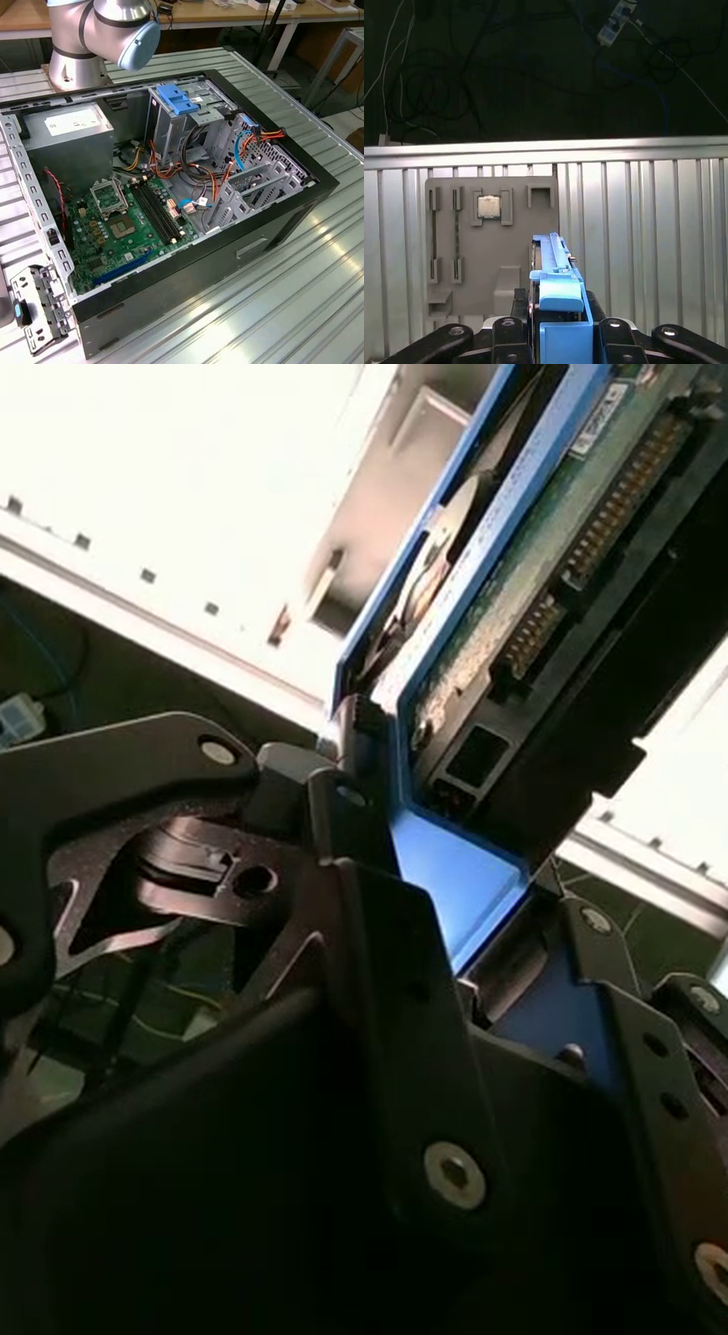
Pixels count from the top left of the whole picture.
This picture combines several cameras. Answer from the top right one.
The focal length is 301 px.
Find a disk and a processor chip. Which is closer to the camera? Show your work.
Disk: at (552, 261), depth ≈ 16.8 cm
Processor chip: at (490, 205), depth ≈ 46.1 cm
Depths: 16.8 < 46.1
Answer: disk
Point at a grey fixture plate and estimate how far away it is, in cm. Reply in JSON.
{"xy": [463, 257], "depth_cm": 46.8}
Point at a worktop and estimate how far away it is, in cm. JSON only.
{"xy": [659, 242], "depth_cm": 49.4}
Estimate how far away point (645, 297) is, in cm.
49.2
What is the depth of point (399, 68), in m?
1.302
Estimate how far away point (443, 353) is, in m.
0.094
